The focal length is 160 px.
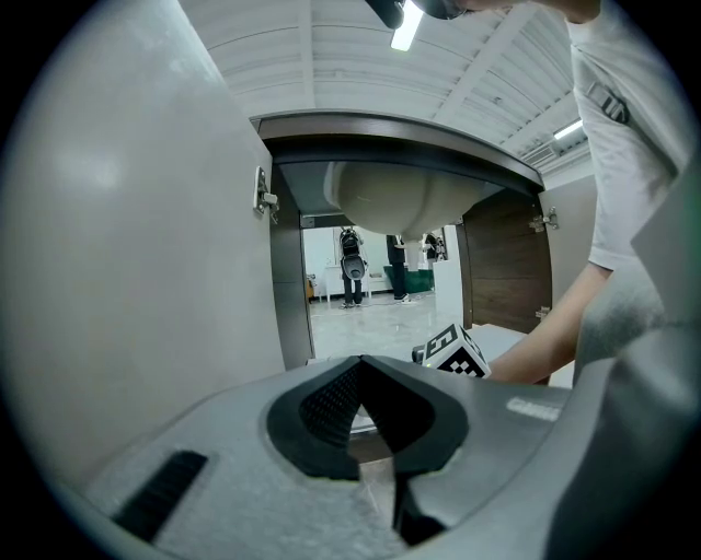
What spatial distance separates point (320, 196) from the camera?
1.608ft

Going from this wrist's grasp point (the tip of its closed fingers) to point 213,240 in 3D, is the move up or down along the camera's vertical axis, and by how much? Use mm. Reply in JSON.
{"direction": "up", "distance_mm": 80}

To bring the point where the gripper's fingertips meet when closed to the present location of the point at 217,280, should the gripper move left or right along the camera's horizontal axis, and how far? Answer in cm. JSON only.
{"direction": "left", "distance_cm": 11.3}

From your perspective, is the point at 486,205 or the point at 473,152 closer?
the point at 473,152

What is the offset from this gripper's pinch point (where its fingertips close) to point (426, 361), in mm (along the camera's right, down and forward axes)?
(77, 52, 70)

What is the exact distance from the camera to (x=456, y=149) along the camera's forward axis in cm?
23.5

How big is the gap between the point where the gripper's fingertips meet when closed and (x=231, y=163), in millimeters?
197

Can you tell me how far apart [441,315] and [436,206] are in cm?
158.8

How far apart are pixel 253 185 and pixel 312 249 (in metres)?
4.10

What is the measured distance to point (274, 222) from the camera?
0.825 ft

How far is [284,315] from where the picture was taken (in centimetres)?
30.5

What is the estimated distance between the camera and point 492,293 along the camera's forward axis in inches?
23.63

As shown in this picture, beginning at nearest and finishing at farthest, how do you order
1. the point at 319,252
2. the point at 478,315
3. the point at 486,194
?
the point at 486,194 → the point at 478,315 → the point at 319,252

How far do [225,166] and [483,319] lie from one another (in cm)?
96.4

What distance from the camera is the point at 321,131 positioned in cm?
19.7

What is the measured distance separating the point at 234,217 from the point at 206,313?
0.09m

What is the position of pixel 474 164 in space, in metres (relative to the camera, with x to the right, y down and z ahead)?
(0.239, -0.227, 0.254)

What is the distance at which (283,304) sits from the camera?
1.004ft

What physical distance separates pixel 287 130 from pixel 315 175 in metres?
0.19

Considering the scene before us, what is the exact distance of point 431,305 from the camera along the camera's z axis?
2.20 meters

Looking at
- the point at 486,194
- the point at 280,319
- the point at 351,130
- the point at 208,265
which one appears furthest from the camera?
the point at 486,194

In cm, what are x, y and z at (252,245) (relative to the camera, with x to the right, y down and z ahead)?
(-11.3, -3.3, 16.1)

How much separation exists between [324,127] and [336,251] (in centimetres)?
402.4

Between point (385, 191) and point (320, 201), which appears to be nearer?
point (385, 191)

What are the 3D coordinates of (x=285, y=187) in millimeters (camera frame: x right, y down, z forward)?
(-176, -219, 361)

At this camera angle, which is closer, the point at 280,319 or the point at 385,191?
the point at 280,319

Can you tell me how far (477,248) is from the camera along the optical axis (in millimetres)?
651
